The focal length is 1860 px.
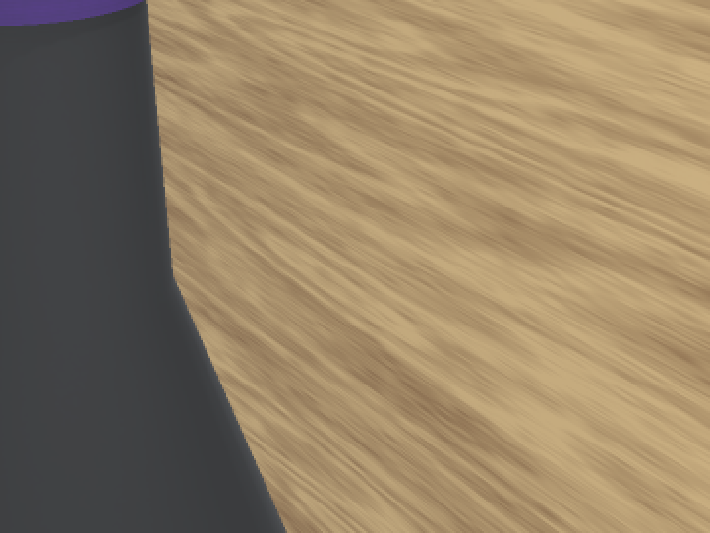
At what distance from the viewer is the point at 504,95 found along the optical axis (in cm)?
28.8

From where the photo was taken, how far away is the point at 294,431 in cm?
37.8

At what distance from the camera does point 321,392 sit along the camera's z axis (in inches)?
14.32

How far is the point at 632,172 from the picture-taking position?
0.264 meters

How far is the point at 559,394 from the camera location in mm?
291

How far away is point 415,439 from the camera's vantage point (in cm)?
33.4

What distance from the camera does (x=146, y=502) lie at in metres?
0.220

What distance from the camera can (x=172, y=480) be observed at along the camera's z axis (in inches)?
8.75

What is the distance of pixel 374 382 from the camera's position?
34.4 cm

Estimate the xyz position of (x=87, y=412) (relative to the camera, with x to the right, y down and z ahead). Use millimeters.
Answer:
(-31, 17, 217)
